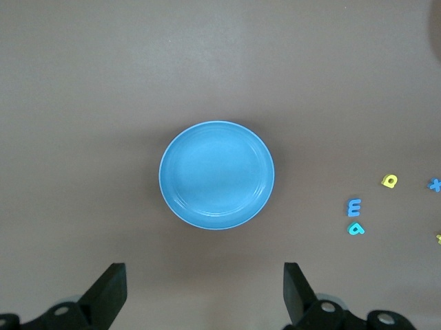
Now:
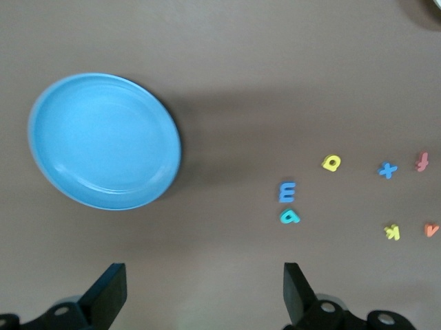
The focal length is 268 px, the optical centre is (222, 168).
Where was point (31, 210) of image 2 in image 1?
[145, 233]
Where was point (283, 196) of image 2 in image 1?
[351, 211]
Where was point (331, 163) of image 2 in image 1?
[389, 181]
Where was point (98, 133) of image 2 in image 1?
[207, 167]
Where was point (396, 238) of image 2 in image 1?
out of view
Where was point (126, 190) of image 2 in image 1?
[226, 212]
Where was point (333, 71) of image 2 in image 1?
[389, 109]
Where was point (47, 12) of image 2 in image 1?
[179, 80]
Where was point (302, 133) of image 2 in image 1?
[366, 158]
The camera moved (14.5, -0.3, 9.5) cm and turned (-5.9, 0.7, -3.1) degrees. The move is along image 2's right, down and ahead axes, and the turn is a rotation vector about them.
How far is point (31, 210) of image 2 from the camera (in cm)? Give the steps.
In image 1: (145, 233)
Lens distortion: small
With the camera's turn undone = (145, 233) rotated by (5.9, -0.7, 3.1) degrees = (140, 200)
Disparity in x = 140 - 31 = 109 px
Pixels from centre = 140 - 222 = -82 px
Depth = (focal length · move right - pixels from centre · move ahead) / disparity = (268 · 14.5 - (-82) · 9.5) / 109 = (3886 - (-779)) / 109 = 4665 / 109 = 42.8 cm
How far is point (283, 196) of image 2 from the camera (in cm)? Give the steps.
In image 1: (351, 211)
Lens distortion: small
With the camera's turn undone = (351, 211) rotated by (5.9, -0.7, 3.1) degrees = (344, 190)
Disparity in x = 344 - 283 = 61 px
Pixels from centre = 344 - 222 = 122 px
Depth = (focal length · move right - pixels from centre · move ahead) / disparity = (268 · 14.5 - 122 · 9.5) / 61 = (3886 - 1159) / 61 = 2727 / 61 = 44.7 cm
